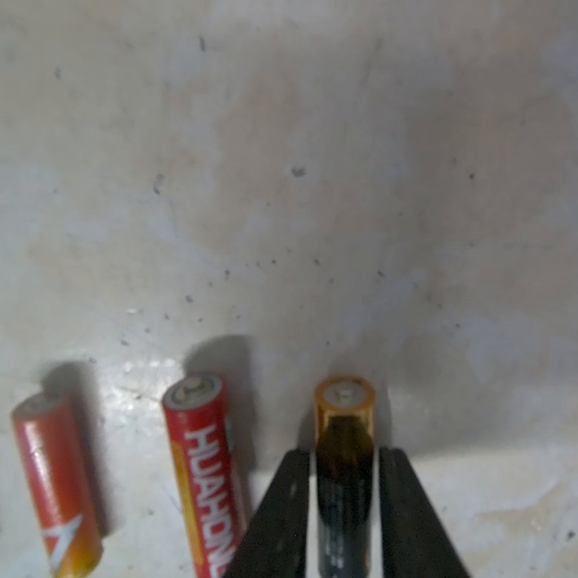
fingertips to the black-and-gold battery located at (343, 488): 0.01 meters
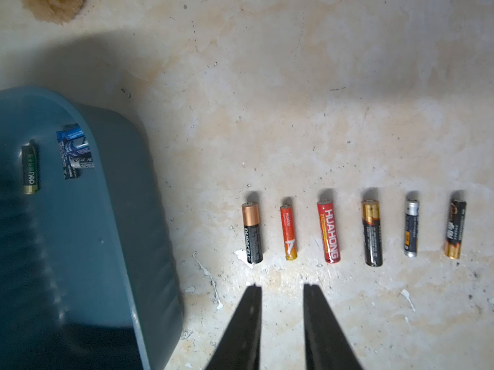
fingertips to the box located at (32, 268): 0.28 meters
